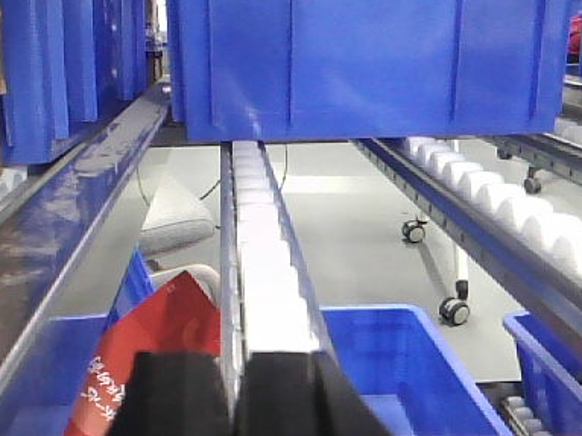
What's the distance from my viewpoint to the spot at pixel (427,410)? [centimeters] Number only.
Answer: 114.0
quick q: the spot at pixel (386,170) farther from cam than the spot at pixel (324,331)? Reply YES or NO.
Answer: YES
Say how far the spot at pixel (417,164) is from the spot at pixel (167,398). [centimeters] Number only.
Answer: 51.4
